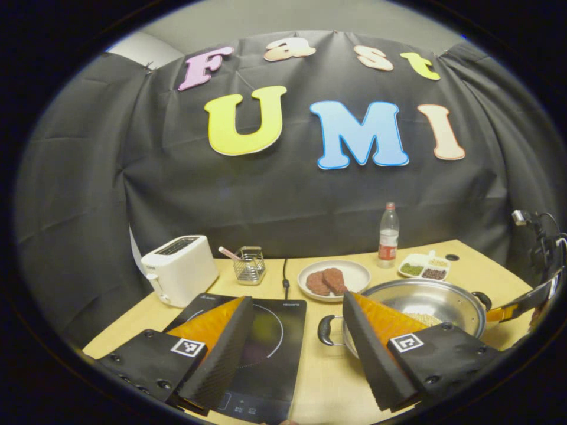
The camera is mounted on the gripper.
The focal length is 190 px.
distance camera the plate at (352, 274)
Answer in meters. Leave out the unit.
0.524
Give me the range from the camera to the pot at (416, 295). Answer in meters. Leave out the unit.
0.318
What distance separates the cooktop at (273, 330) from the camera? Answer in meters. Leave out the unit.
0.291
In the actual world, the white toaster at (179, 268) is how far from the cooktop at (273, 330)? Answer in meters. Leave out the unit.
0.309
The plate at (352, 274) from the pot at (416, 295), distance? Answer in meters. Leave out the unit.
0.226
Need to know the nearer one: the white toaster at (179, 268) or the surface at (448, 226).
white toaster at (179, 268)
depth check: the surface at (369, 285) vs the surface at (430, 118), which is farther
surface at (430, 118)
Hey, which is nearer the camera, the surface at (271, 297) or the surface at (334, 231)?
surface at (271, 297)
